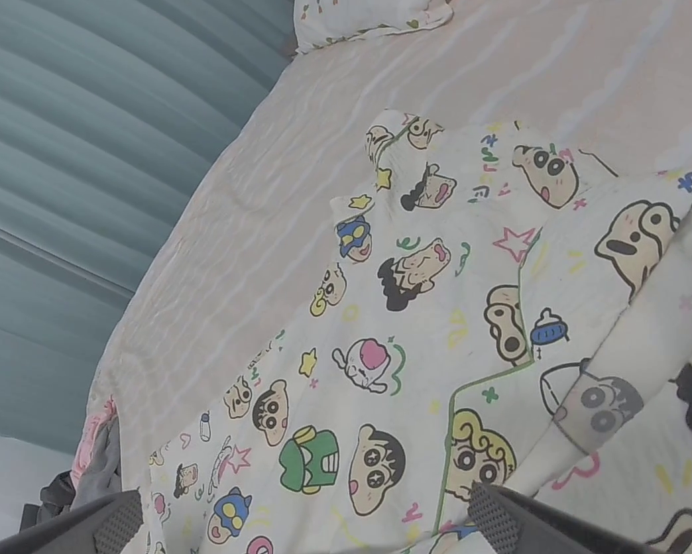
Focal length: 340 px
Q1. How much distance separates the camera from point (366, 161), in metres? Roughly is fine. Tell me briefly.
A1. That's 0.4 m.

Q2. Depth to point (173, 132), please. Answer in metres. Roughly is fine. Tell me briefly.
A2. About 1.3 m.

Q3. Would you say point (106, 487) or point (258, 26) is farther from the camera? Tell me briefly.
A3. Probably point (258, 26).

